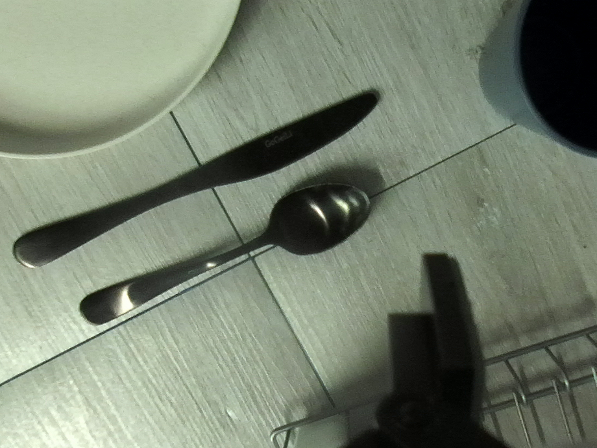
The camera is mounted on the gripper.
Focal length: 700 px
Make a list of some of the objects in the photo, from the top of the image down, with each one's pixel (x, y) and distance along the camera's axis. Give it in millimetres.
- metal table knife: [274, 150]; 423 mm
- metal spoon: [314, 219]; 418 mm

